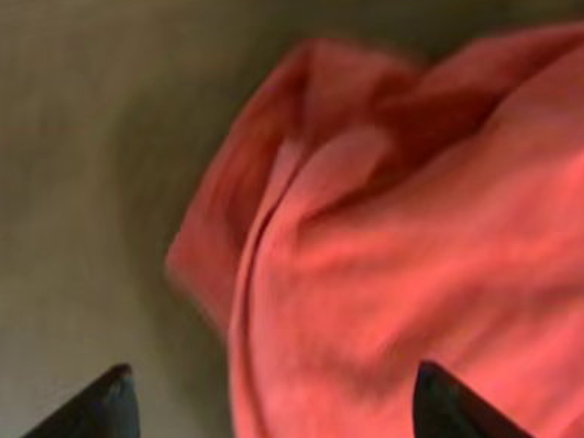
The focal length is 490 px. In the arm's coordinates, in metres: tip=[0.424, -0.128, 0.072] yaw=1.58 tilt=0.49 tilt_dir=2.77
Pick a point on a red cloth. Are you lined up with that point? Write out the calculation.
Red cloth: at (384, 272)
Going straight down, the gripper lands at: (239, 322)
Offset right in the image ≈ 0.048 m
Offset up in the image ≈ 0.016 m
Image right, in the arm's axes = (cos(yaw), sin(yaw)) = (cos(1.58), sin(1.58)) = (-0.009, 1.000)
Image up, in the arm's axes = (-sin(yaw), cos(yaw)) = (-1.000, -0.009)
Move = offset right * image right + offset up * image up = 0.048 * (-0.009, 1.000) + 0.016 * (-1.000, -0.009) = (-0.016, 0.048) m
Target = tip + move = (0.424, -0.128) + (-0.016, 0.048) = (0.408, -0.080) m
Length of the move = sqrt((-0.016)^2 + 0.048^2) = 0.051 m
Lined up (within 0.02 m)? 0.051 >= 0.02, so no
